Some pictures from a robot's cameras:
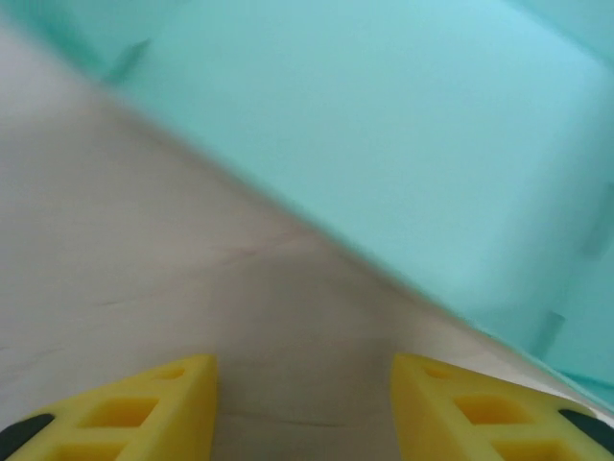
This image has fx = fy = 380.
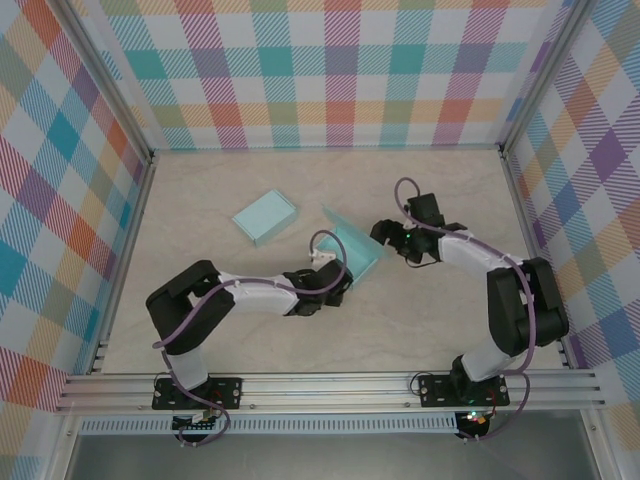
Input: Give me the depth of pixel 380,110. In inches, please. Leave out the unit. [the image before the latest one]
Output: 4.3
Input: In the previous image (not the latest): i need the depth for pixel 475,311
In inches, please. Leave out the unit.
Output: 4.1
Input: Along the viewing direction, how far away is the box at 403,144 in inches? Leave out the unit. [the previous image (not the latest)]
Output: 4.3
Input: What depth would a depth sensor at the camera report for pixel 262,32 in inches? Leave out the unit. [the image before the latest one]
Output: 4.3
